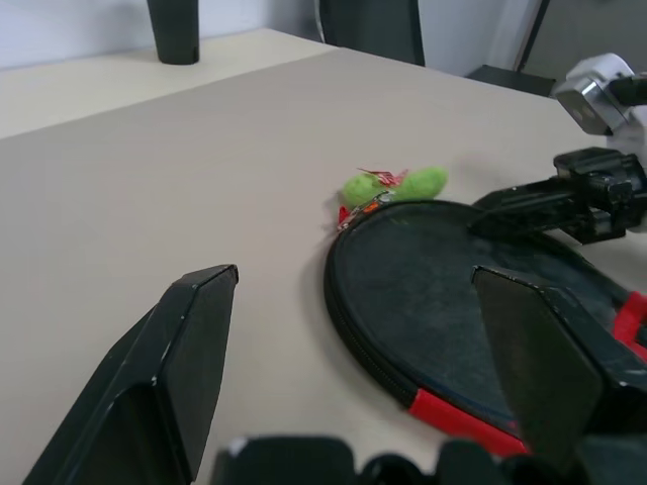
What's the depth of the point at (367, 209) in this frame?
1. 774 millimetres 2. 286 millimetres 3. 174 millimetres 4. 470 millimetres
2.

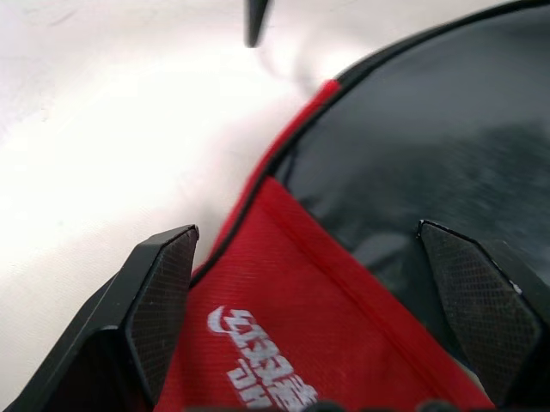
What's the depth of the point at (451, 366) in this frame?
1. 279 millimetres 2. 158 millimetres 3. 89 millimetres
3.

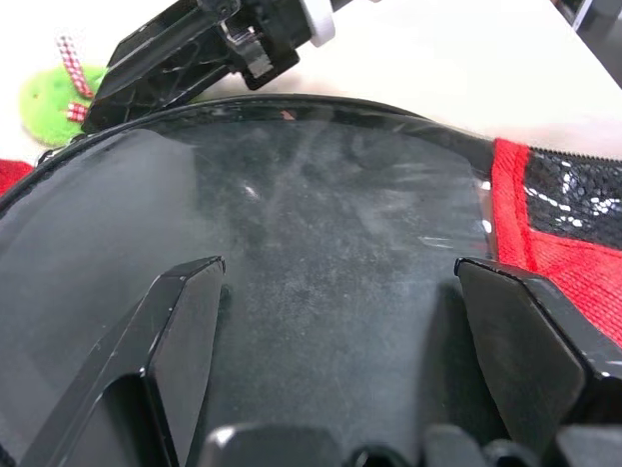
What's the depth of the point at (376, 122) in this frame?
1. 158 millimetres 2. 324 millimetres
1.

